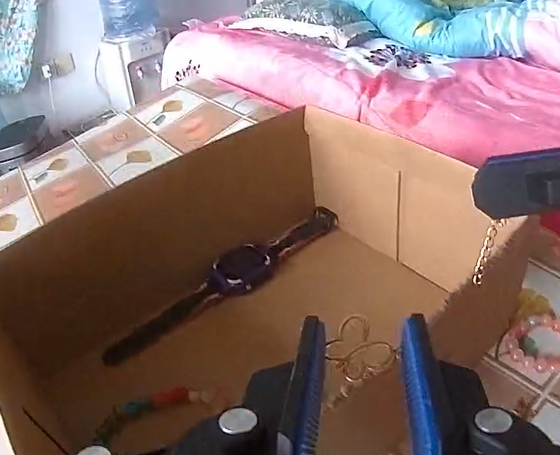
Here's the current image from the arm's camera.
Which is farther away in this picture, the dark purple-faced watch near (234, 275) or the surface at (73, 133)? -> the surface at (73, 133)
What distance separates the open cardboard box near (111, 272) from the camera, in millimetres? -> about 338mm
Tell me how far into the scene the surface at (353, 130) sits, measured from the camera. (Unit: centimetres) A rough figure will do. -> about 36cm
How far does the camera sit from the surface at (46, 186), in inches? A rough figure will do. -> about 23in
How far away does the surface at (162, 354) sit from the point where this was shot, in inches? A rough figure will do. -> about 13in
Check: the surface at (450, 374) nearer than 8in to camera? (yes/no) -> yes
